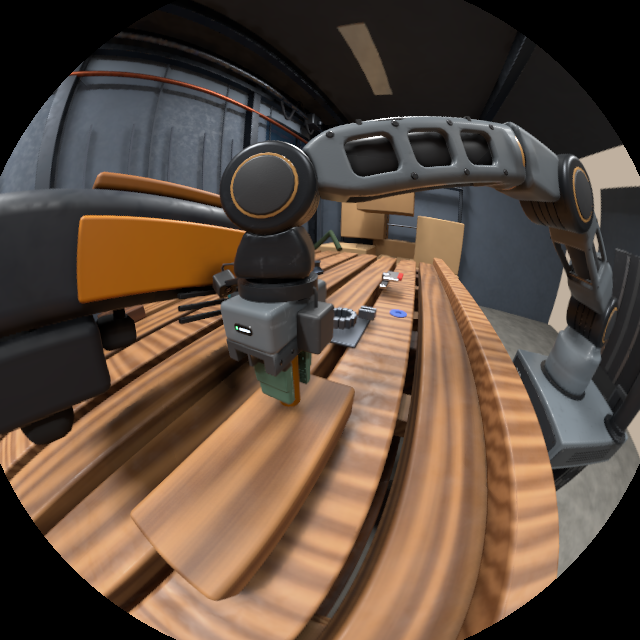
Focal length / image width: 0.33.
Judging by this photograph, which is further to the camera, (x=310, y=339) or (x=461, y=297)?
(x=461, y=297)

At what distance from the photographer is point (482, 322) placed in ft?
1.480

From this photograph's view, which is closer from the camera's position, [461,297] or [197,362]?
[197,362]

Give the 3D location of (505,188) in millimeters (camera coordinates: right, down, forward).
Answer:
(178, -126, 118)

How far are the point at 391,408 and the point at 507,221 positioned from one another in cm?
430.0

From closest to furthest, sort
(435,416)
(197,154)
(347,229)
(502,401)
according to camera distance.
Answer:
(502,401), (435,416), (197,154), (347,229)

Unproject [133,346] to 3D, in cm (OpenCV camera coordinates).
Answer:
(-52.1, 7.4, 42.5)

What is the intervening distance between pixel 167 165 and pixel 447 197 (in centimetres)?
400.2

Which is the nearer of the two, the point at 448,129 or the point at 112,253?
the point at 448,129

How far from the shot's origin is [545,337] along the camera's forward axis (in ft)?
6.918

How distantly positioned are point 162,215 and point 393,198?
2549mm

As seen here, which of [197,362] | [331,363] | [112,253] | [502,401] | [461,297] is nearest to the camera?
[112,253]

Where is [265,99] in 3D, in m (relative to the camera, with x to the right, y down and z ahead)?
(-0.683, -2.765, 1.541)

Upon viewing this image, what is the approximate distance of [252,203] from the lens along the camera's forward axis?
11.7cm

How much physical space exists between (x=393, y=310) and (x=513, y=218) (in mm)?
4049

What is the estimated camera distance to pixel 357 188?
118 mm

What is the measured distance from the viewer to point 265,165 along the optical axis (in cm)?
10.6

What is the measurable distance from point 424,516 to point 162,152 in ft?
7.625

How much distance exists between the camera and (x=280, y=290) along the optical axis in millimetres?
148

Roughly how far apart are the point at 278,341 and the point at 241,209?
0.315 ft

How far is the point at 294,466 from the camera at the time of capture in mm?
167

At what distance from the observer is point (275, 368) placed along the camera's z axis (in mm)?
154

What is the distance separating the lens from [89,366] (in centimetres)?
11.0
